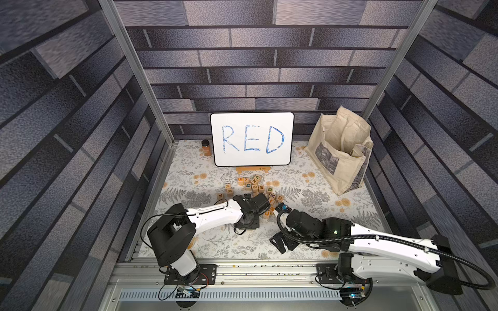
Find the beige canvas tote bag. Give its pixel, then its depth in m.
(339, 145), 1.054 m
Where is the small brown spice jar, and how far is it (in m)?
(206, 148), 1.101 m
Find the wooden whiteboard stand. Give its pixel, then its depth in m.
(239, 169), 1.058 m
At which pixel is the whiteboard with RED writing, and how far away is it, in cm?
(239, 139), 97.9 cm
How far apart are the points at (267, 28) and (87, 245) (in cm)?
106.2
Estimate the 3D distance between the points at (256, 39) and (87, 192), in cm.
87.9
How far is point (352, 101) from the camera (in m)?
1.059
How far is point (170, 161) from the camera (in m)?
1.145
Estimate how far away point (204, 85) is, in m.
0.977
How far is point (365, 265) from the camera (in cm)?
60.5
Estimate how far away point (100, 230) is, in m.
0.693
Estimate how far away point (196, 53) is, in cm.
85.7
